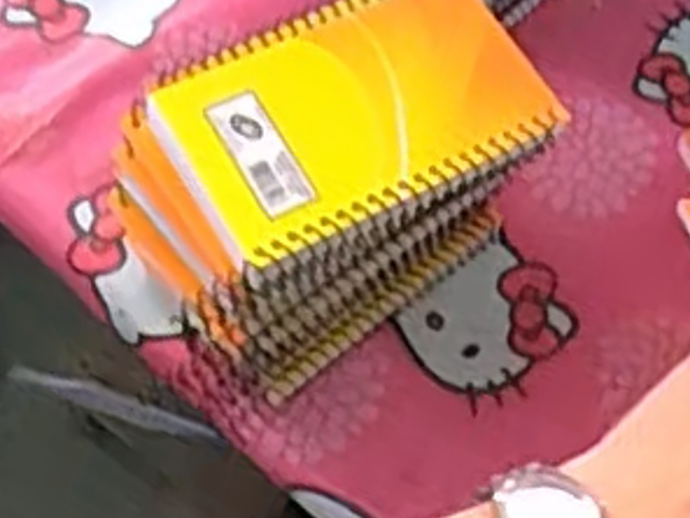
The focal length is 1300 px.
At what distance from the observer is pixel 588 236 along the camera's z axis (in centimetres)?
57.9

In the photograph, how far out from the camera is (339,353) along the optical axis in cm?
54.5

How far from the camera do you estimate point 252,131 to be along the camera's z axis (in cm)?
46.5

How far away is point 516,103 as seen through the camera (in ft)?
1.563

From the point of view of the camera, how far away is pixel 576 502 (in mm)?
336

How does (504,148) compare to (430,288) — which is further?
(430,288)

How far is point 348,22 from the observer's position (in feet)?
1.617

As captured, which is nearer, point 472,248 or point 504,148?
point 504,148

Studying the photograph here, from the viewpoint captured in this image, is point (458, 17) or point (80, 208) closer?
point (458, 17)

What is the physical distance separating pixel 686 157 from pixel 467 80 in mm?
167

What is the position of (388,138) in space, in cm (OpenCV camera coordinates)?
(1.5, -4.3, 46.4)

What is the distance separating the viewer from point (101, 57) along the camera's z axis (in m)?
0.619

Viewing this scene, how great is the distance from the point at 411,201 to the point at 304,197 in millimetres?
39

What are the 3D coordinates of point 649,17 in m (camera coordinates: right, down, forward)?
(0.151, -0.120, 0.641)

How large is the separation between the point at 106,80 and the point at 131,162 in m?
0.136

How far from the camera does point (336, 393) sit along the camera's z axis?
1.773 feet

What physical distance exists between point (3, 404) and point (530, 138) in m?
0.899

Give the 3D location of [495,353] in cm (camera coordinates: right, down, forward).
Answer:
(6.4, 4.0, 55.2)

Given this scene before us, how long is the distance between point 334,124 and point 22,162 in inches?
7.22

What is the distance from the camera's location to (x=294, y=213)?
17.80 inches

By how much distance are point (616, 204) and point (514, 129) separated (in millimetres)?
133
